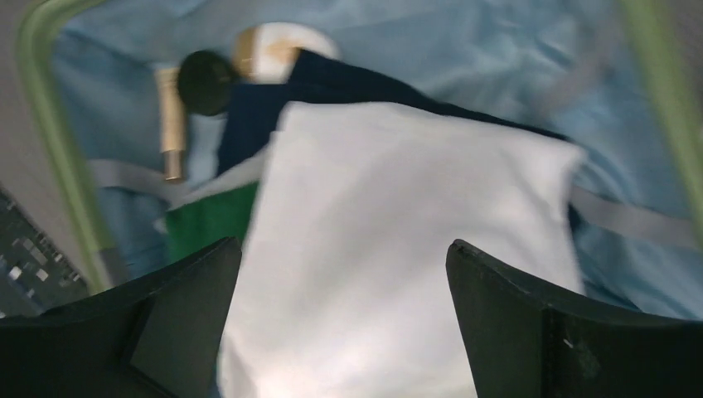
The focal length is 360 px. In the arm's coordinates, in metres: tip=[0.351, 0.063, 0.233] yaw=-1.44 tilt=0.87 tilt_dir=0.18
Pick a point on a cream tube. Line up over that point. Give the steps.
Cream tube: pixel (167, 75)
Where the gripper would land: (351, 227)
Gap right in the image ≈ -0.200 m
Gap up in the image ≈ 0.152 m
Image right, in the arm's axes = (cos(yaw), sin(yaw)) = (cos(-1.44), sin(-1.44)) = (0.130, -0.991)
Image up, in the arm's axes = (-sin(yaw), cos(yaw)) = (0.991, 0.130)
Move = gap right × image right + gap up × image up = -0.200 × (0.130, -0.991) + 0.152 × (0.991, 0.130) = (0.125, 0.218) m
Goal = tip + move = (0.351, 0.063) + (0.125, 0.218) = (0.476, 0.281) m
Distance to move = √(0.125² + 0.218²) = 0.251 m
Lined up before moving (within 0.02 m)? 0.251 ≥ 0.02, so no
